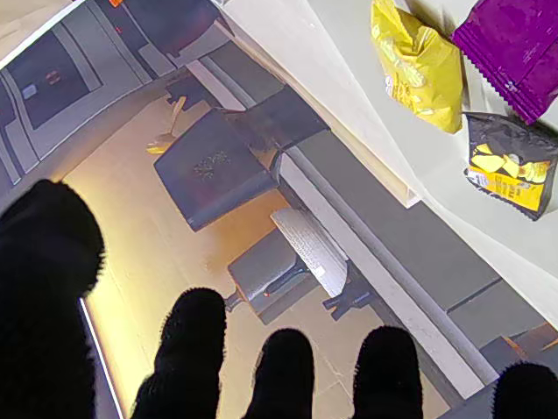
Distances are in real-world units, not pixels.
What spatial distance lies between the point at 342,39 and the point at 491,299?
33.1 centimetres

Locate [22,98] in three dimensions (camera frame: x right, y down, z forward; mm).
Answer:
(-538, -231, 992)

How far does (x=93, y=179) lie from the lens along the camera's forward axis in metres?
0.808

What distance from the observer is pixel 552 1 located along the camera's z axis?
0.190 m

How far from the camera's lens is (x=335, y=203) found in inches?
24.74

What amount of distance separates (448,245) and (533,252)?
0.250m

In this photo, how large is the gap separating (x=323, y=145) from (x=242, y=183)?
127 mm

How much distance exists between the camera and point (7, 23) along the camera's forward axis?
6.934 feet

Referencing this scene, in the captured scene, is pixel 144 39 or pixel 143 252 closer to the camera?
pixel 143 252

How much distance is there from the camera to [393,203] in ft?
1.991

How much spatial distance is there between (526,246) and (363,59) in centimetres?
17.2

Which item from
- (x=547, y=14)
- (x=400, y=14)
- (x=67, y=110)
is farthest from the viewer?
(x=67, y=110)

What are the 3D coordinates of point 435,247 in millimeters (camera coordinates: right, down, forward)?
(182, 45, 567)

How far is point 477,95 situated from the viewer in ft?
0.995

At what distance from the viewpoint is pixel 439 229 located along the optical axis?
22.75 inches

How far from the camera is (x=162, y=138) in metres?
0.795

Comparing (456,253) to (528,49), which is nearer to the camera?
(528,49)

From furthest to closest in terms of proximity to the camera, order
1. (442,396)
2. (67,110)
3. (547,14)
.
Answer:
(67,110) → (442,396) → (547,14)

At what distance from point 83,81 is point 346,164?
588mm

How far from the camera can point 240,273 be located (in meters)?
0.628

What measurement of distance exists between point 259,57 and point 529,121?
2.049ft

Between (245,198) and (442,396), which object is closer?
(442,396)

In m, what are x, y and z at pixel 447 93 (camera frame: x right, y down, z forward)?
(0.100, -0.069, 0.299)
